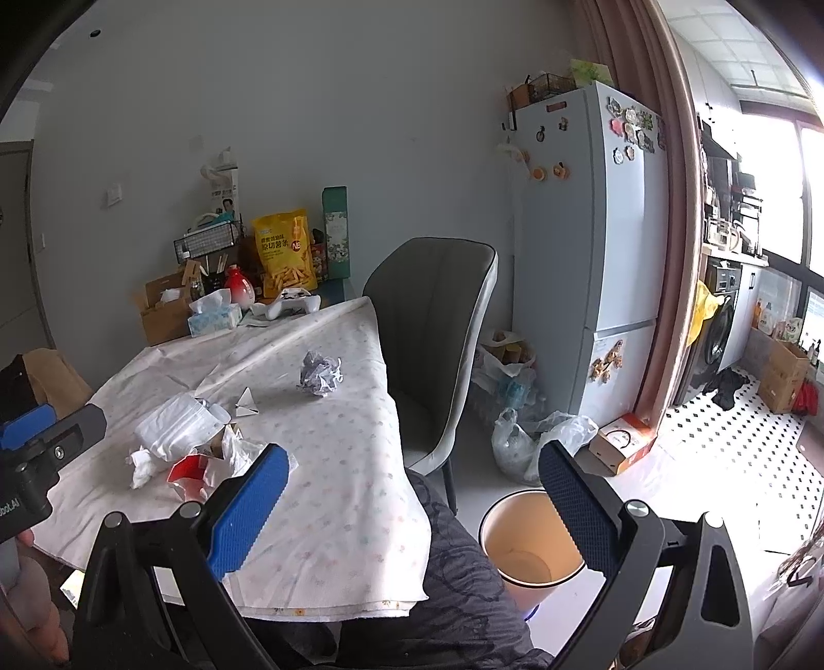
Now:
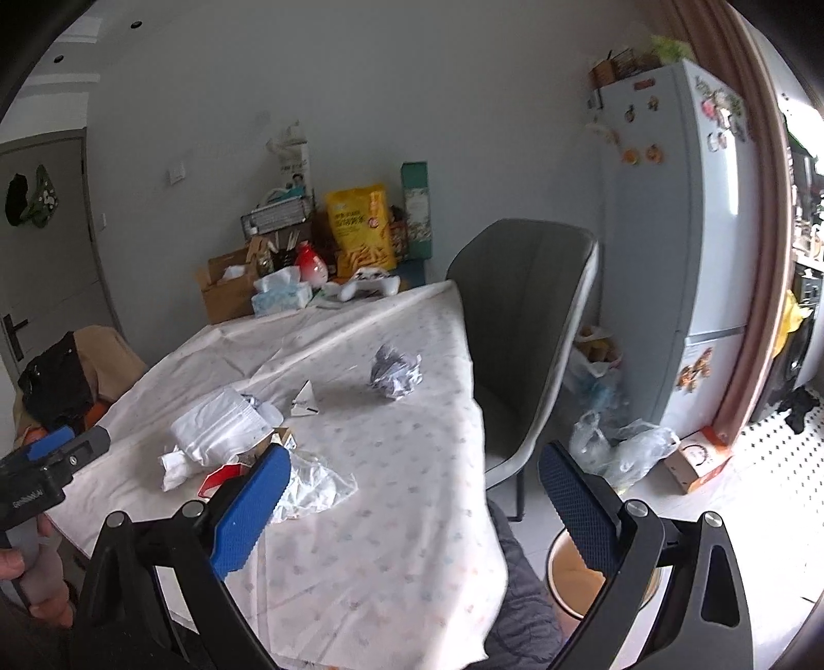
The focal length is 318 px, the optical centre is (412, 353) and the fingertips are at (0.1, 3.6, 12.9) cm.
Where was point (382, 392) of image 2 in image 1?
[310, 391]
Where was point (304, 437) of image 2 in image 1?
[248, 433]
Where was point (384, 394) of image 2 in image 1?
[312, 392]
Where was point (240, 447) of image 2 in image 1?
[197, 441]
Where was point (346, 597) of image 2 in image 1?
[299, 550]
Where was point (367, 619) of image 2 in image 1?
[319, 565]
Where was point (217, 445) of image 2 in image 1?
[178, 441]
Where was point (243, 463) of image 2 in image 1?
[202, 454]
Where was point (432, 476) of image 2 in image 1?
[357, 451]
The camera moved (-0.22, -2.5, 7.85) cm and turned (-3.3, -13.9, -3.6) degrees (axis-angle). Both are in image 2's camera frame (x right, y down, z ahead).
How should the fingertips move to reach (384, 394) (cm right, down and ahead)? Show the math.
Same point in image 1: (312, 392)
Lens distortion: too large to triangulate
Depth by eye: about 38.7 cm
Right of the camera = (x - centre x) * depth / focal length = (384 - 412) * 38.7 / 318 = -3.4 cm
Down from the camera = (y - centre y) * depth / focal length = (394 - 353) * 38.7 / 318 = 5.0 cm
Offset = (right, down, depth) - fingertips = (-3.4, 5.0, 38.7) - (0.1, 3.6, 12.9) = (-3.5, 1.4, 25.8) cm
Between the fingers? no
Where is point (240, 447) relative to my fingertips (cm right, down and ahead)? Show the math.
Same point in image 1: (197, 441)
Lens distortion: too large to triangulate
Depth by eye: about 28.2 cm
Right of the camera: about -17.8 cm
Down from the camera: about 9.7 cm
Offset = (right, down, depth) - fingertips = (-17.8, 9.7, 28.2) - (0.1, 3.6, 12.9) = (-17.9, 6.1, 15.3) cm
Between the fingers? no
